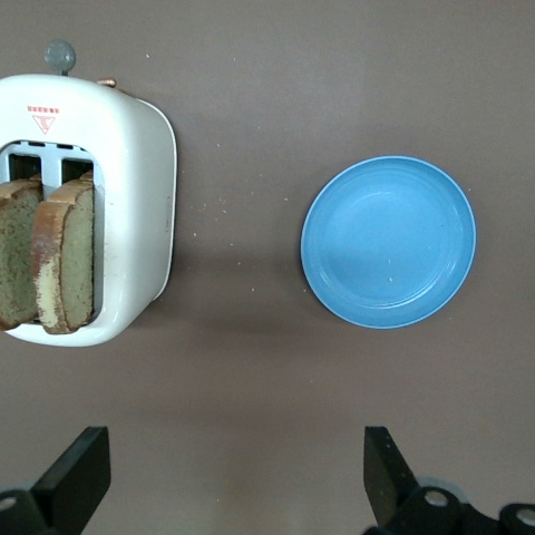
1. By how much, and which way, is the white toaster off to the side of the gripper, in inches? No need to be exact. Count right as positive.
-4
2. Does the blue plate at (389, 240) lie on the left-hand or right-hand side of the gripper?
right
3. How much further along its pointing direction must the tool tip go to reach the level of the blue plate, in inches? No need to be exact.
14
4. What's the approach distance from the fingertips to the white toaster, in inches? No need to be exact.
8
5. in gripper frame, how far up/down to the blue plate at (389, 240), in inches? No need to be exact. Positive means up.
3
